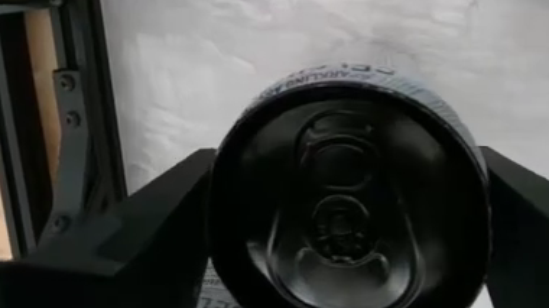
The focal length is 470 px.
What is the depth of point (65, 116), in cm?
24.6
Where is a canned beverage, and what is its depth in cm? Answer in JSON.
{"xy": [348, 206], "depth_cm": 8.5}
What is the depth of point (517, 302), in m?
0.08
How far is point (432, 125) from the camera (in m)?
0.08
